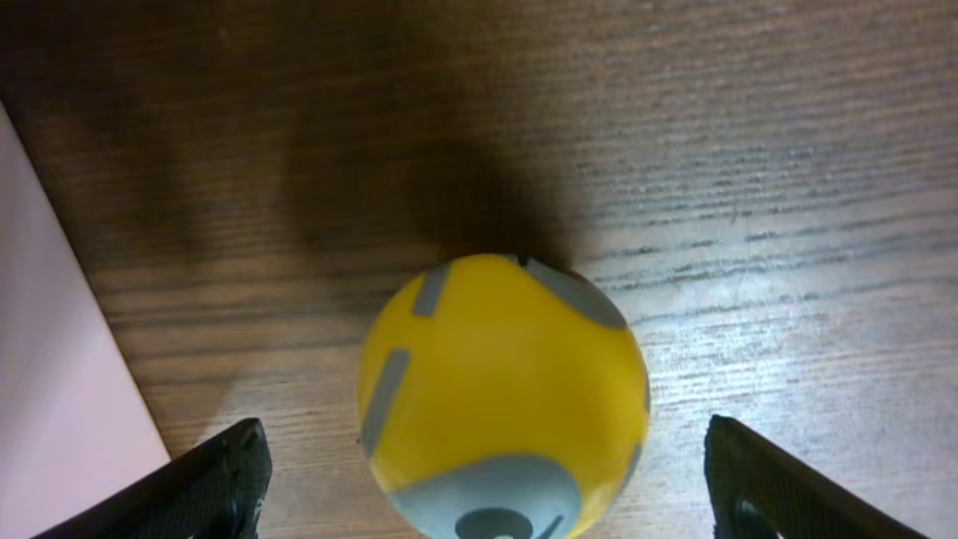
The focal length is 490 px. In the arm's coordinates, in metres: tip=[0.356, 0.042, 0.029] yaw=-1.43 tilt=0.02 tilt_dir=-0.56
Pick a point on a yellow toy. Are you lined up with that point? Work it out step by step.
Yellow toy: pixel (503, 381)
Spot straight below the gripper: (473, 445)
Error right in the picture ~ 0.005 m
Error up in the picture ~ 0.022 m
Picture right, in the arm's axes = (cos(yaw), sin(yaw)) = (cos(-1.43), sin(-1.43)) = (0.140, -0.990)
Picture up, in the arm's axes = (-sin(yaw), cos(yaw)) = (0.990, 0.140)
Move = error right * picture right + error up * picture up = 0.005 * (0.140, -0.990) + 0.022 * (0.990, 0.140) = (0.022, -0.002) m
Target = tip + move = (0.356, 0.042) + (0.022, -0.002) = (0.378, 0.040) m
Distance to move = sqrt(0.022**2 + (-0.002)**2) = 0.022 m
Lined up (within 0.02 m)? 0.022 >= 0.02, so no
